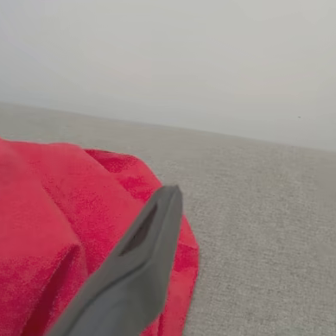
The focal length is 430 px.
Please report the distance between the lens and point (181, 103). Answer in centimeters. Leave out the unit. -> 69
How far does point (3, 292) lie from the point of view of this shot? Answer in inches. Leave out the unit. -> 7
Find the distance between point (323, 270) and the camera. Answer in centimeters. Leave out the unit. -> 28
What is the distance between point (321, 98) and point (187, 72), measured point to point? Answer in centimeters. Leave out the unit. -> 21
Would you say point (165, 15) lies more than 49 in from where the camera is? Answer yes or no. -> no
